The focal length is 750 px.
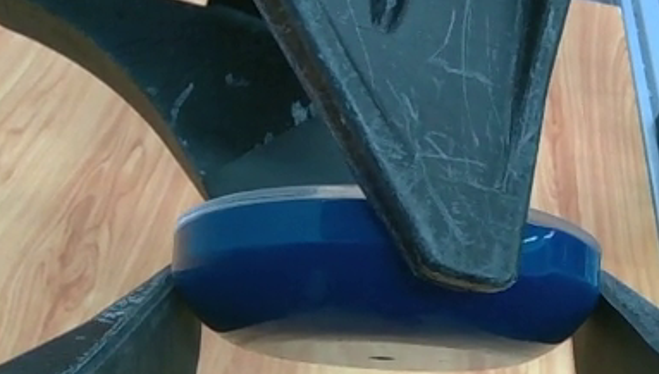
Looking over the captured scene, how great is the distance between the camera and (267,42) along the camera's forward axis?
0.19 m

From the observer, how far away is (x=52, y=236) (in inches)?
17.98

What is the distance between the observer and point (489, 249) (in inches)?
3.62

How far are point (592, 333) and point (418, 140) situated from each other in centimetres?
5.9

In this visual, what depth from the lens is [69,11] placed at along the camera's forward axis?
17.7cm

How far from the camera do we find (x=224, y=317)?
11.5cm

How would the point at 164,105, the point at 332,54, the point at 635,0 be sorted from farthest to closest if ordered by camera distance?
1. the point at 635,0
2. the point at 164,105
3. the point at 332,54

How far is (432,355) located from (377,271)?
0.095 ft

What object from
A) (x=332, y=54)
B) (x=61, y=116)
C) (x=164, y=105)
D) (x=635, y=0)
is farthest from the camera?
(x=635, y=0)

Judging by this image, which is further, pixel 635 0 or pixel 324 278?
pixel 635 0

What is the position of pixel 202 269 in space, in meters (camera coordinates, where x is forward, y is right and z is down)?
(0.112, -0.019, 0.012)

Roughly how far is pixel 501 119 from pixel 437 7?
0.68 inches

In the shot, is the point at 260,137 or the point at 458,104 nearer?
the point at 458,104

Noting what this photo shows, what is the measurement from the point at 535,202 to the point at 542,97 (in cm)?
43.3

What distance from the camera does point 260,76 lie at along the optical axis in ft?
0.59

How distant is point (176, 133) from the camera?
0.561 ft

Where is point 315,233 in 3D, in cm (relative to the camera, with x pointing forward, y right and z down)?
(10.1, -0.2, 0.6)

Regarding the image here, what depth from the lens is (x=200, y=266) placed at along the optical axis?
112mm

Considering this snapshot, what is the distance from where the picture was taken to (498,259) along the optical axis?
0.302 ft

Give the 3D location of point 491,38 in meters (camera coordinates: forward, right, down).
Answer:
(0.100, 0.022, -0.020)

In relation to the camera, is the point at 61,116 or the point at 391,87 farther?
the point at 61,116

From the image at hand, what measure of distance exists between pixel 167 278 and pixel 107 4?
0.262 feet

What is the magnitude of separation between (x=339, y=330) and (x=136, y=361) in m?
0.03
